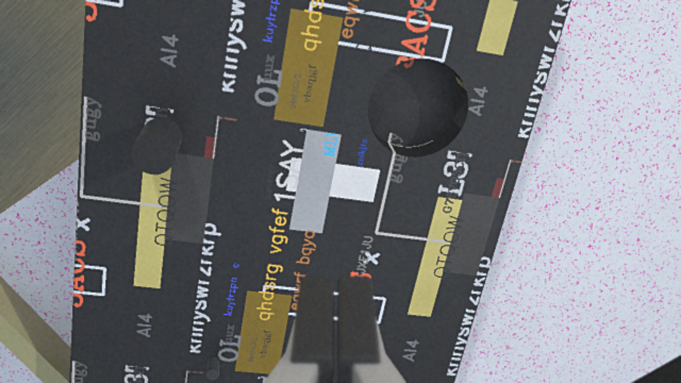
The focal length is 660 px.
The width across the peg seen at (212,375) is 0.005 metres.
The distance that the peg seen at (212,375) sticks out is 0.009 metres.
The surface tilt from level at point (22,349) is 0 deg.
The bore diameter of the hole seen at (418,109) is 0.039 metres.
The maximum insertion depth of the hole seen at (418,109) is 0.012 metres.
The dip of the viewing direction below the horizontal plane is 66 deg.
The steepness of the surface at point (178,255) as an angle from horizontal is 0 deg.
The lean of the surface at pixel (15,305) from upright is 0 deg.
